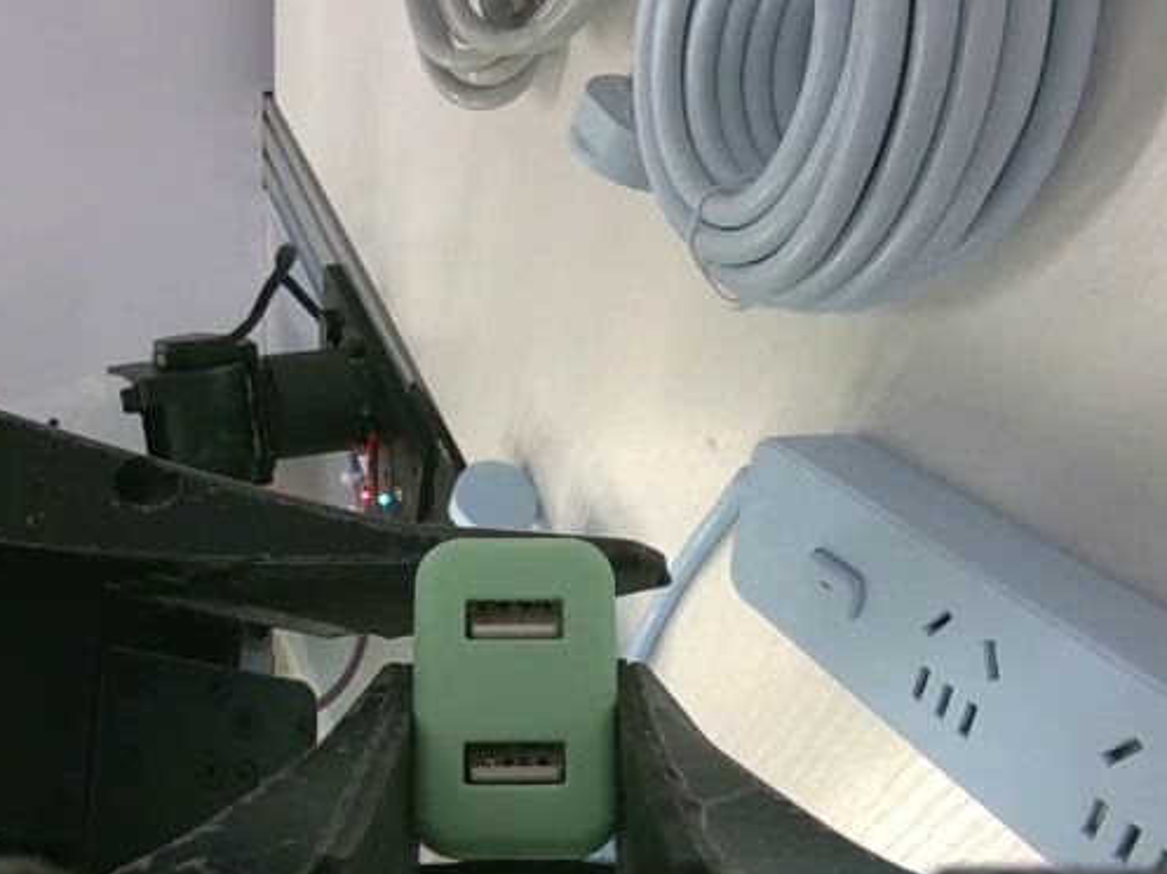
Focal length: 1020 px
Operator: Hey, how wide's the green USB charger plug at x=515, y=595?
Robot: 2.5 cm or so.
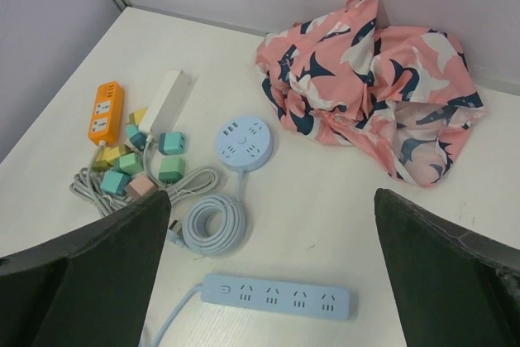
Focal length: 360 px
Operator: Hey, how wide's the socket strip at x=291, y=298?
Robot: 4.2 cm or so.
